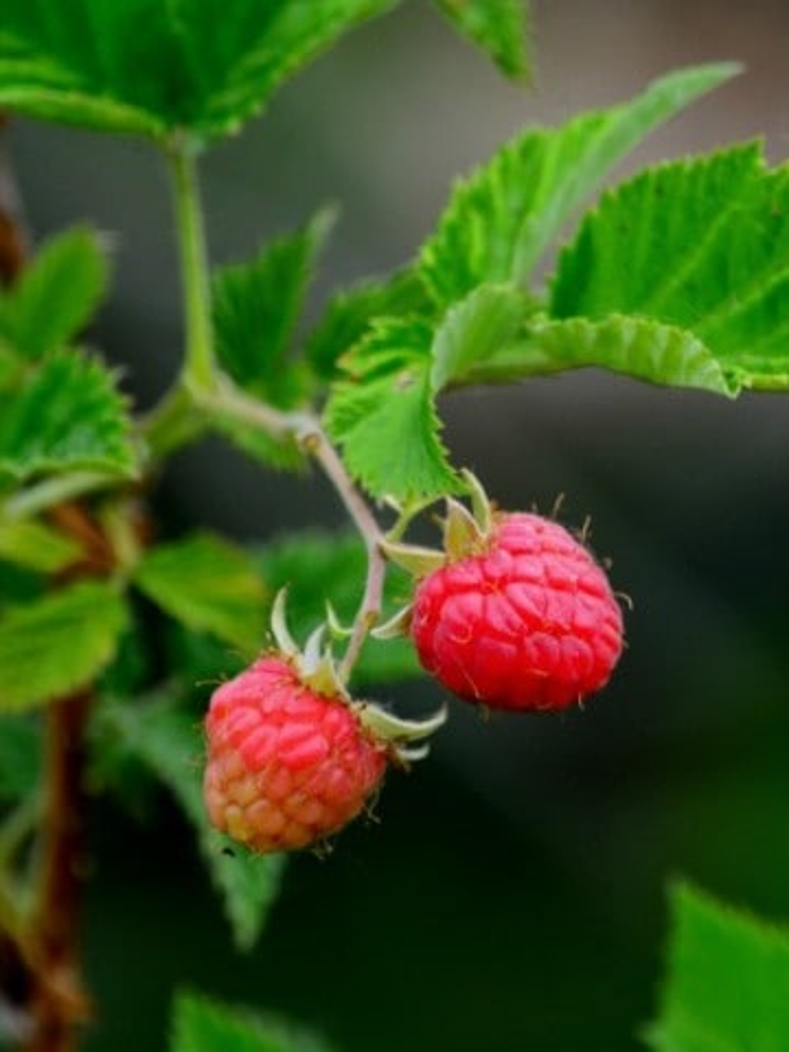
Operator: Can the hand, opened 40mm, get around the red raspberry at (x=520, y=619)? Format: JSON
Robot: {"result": true}
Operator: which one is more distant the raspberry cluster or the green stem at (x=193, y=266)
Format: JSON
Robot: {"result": "green stem"}
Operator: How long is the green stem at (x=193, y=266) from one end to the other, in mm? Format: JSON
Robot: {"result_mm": 22}
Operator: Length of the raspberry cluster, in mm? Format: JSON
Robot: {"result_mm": 35}
